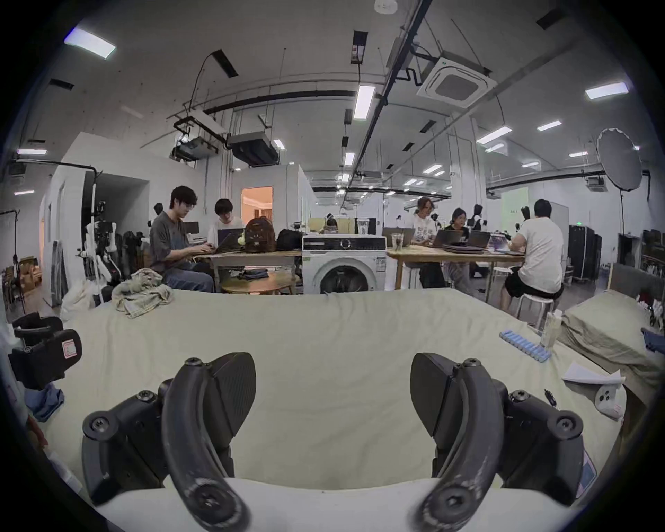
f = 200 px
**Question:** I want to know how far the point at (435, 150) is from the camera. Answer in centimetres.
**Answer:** 589.6 cm

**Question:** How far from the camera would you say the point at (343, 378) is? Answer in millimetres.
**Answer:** 379 mm

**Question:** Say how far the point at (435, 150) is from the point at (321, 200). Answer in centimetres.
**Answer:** 504.4 cm

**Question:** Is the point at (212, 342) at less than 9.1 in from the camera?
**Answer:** no

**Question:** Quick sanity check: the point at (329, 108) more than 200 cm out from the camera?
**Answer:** yes

